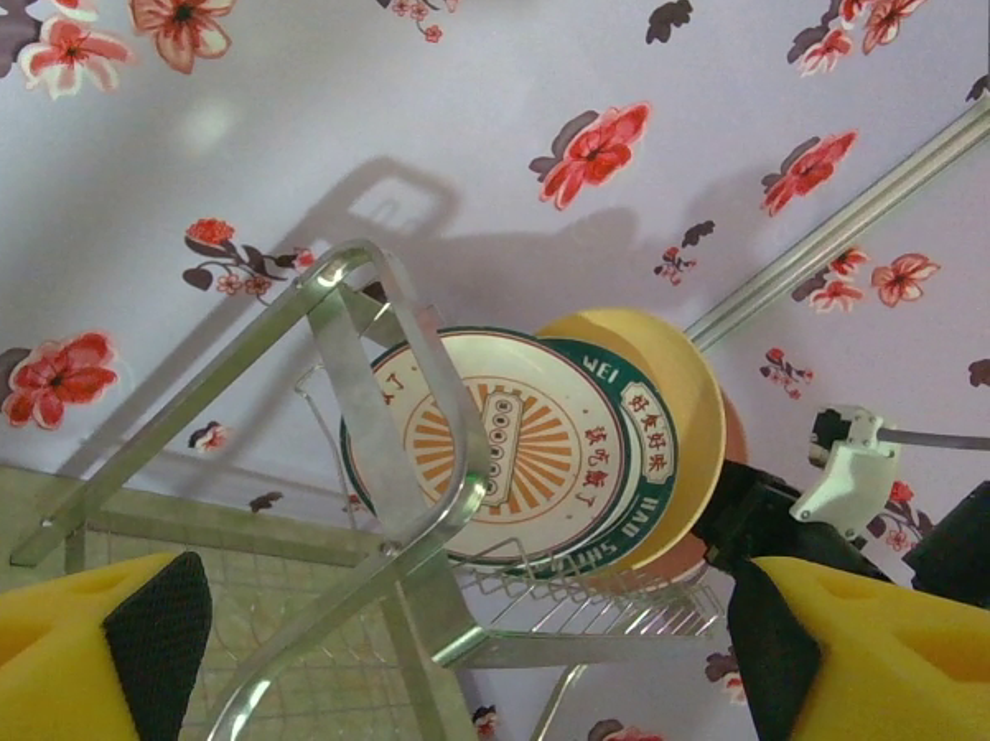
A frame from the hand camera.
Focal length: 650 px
**Question:** which direction does the yellow plate at pixel column 648, row 341 need to be dragged to reach the dish rack at pixel column 340, row 596, right or left? Return JSON.
**Answer:** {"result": "left"}

**Question:** Suppose the dish rack at pixel column 340, row 596 doesn't move. Would the yellow plate at pixel column 648, row 341 have to travel farther from the camera or closer to the camera to reach it? Return JSON.
**Answer:** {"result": "closer"}

**Question:** Down or up in the picture: which way must the dish rack at pixel column 340, row 596 go to end up at the yellow plate at pixel column 648, row 341? Return JSON.
**Answer:** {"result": "up"}

